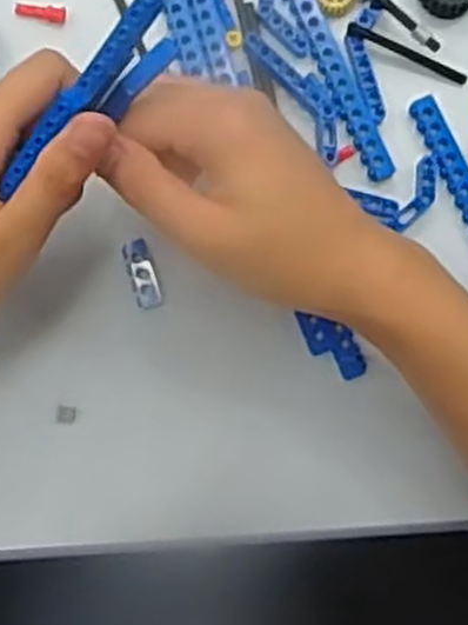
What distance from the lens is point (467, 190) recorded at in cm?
43.1

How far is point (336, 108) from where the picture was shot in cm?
43.0

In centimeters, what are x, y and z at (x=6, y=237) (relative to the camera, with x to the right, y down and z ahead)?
(-8.2, -2.7, 32.6)

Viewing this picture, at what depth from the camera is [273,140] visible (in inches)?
13.87

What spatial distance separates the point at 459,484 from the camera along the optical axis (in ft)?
1.378

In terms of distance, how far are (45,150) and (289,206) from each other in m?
0.095

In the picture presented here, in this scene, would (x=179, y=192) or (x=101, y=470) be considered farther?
(x=101, y=470)

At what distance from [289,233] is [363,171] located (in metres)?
0.098

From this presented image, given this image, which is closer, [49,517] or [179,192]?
[179,192]

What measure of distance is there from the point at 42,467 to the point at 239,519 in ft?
0.315

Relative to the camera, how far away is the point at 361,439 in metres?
0.431

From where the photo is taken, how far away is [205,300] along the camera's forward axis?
0.427m

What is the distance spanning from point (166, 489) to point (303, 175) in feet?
0.549

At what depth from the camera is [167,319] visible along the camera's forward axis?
1.401 ft

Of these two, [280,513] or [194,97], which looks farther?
[280,513]

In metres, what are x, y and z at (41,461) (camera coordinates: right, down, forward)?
(-0.089, 0.069, 0.417)

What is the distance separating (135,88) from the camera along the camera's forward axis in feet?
1.112

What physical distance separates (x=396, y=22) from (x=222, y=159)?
0.471ft

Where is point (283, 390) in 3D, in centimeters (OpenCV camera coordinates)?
(2.3, 3.7, 43.3)

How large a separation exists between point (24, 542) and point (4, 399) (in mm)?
66

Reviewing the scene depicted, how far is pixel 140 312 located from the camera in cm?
42.4
